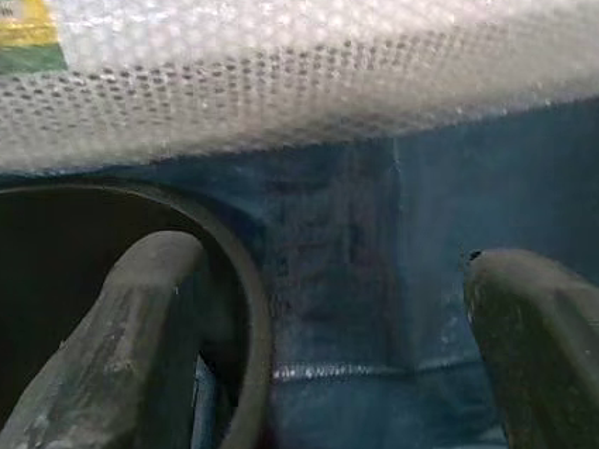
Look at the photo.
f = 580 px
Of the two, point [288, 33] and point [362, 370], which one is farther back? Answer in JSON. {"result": "point [362, 370]"}
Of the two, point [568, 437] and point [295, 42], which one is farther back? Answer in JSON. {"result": "point [295, 42]"}
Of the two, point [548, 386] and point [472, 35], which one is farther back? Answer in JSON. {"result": "point [472, 35]"}
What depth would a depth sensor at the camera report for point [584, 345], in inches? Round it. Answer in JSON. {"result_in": 3}
